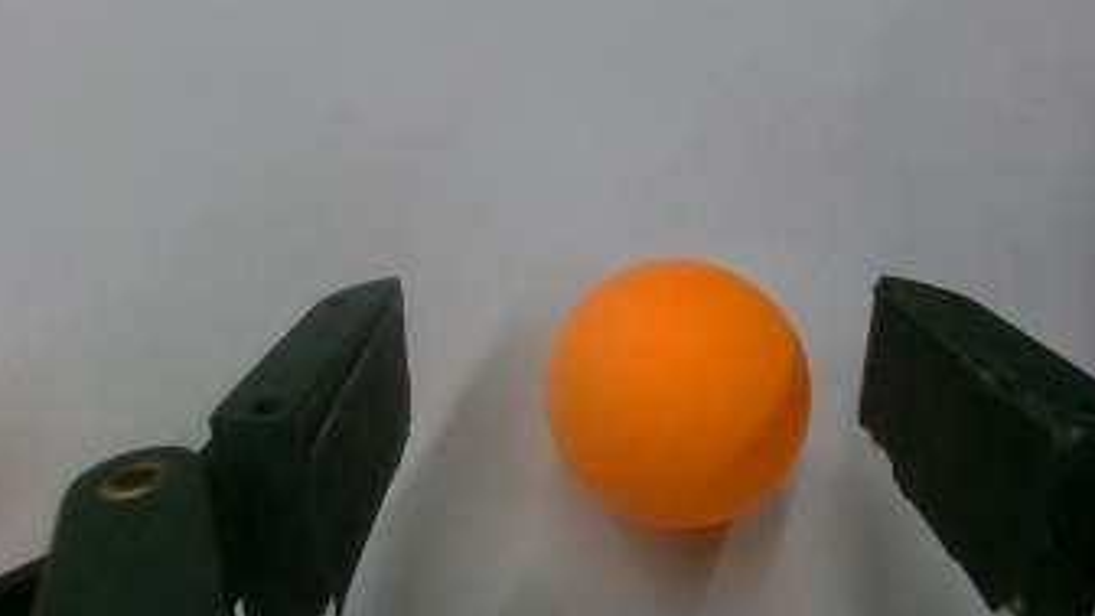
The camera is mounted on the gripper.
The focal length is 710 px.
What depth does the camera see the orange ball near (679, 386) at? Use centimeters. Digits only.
9.2

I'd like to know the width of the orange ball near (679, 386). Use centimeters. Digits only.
3.7

